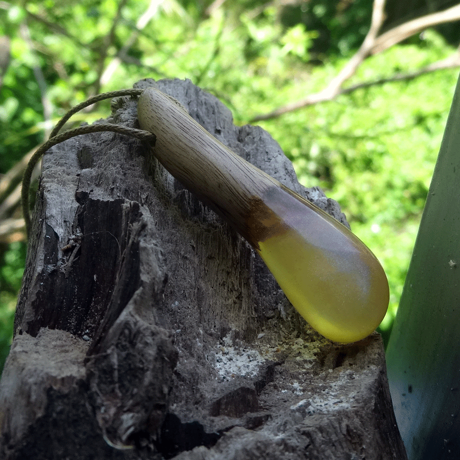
The object referred to as the driftwood pendant is roughly 5 cm long.
